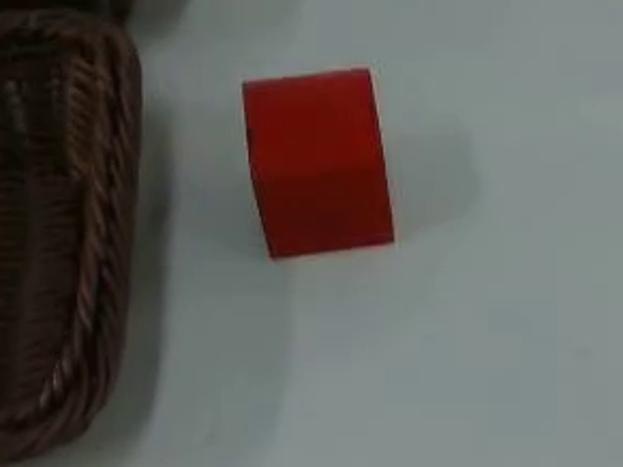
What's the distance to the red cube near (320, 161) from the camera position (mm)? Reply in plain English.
Relative to the camera, the red cube near (320, 161) sits at a depth of 477 mm.
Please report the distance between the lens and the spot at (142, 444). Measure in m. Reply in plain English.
From where the picture was taken, the spot at (142, 444) is about 0.466 m away.
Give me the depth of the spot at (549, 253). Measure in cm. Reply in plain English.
From where the picture was taken, the spot at (549, 253) is about 49.9 cm away.
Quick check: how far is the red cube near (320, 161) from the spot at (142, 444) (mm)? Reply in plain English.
A straight line from the red cube near (320, 161) to the spot at (142, 444) would be 119 mm long.
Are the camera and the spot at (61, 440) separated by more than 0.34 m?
yes
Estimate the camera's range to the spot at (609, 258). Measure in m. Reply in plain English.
The spot at (609, 258) is at a depth of 0.494 m.
